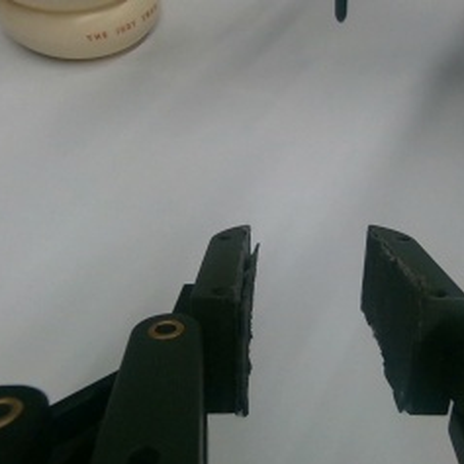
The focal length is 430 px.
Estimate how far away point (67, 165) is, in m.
0.231
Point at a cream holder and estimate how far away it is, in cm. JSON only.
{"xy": [65, 28], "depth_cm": 24.3}
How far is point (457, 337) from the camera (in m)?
0.072
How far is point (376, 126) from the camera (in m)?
0.268
